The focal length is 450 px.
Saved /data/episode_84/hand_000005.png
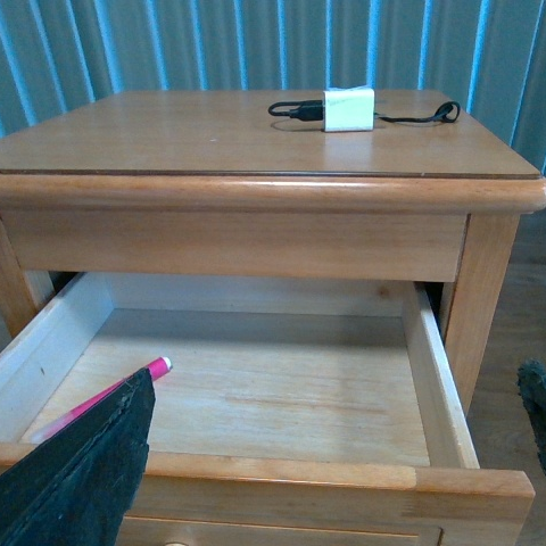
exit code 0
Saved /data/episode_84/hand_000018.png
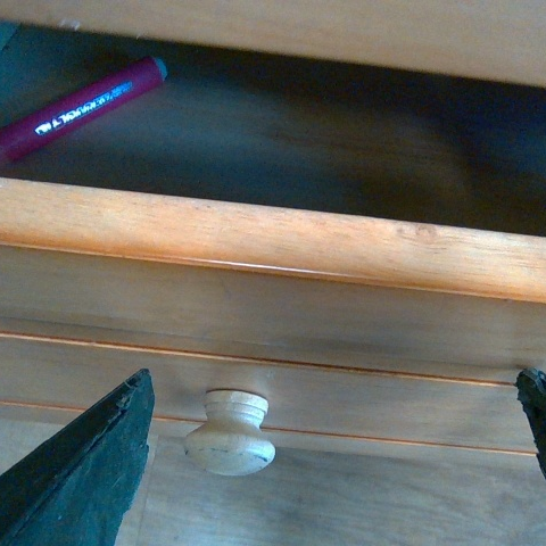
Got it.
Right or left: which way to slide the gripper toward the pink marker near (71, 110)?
My answer: left.
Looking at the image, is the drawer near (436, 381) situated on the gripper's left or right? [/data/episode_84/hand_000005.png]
Right, no doubt.
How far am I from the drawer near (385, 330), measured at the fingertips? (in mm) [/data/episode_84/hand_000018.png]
The gap is 24 millimeters.
